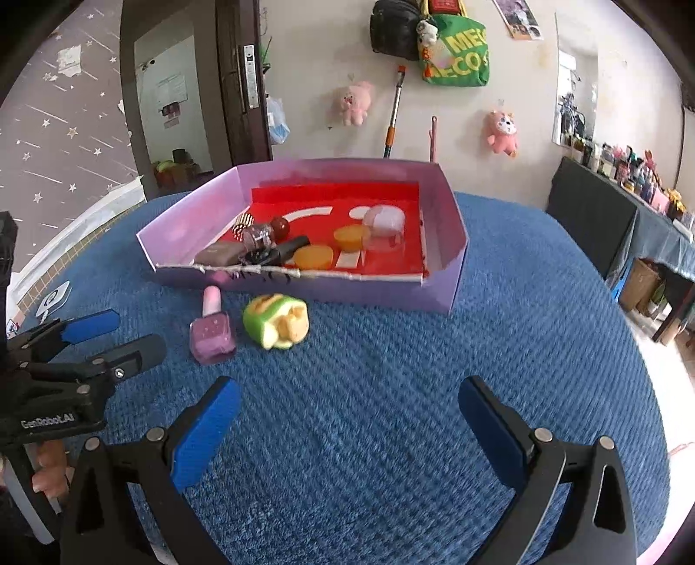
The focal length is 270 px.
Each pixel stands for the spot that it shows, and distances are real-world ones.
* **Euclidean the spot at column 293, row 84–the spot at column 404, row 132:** 25.5 inches
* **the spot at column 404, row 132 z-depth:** 44.1 inches
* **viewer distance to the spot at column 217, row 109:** 44.1 inches
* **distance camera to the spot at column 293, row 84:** 41.0 inches
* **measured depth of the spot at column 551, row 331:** 7.2 inches
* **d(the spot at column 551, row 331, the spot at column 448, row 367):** 4.4 inches
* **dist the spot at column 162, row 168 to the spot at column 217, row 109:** 131.1 inches
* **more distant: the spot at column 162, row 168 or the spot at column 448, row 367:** the spot at column 162, row 168
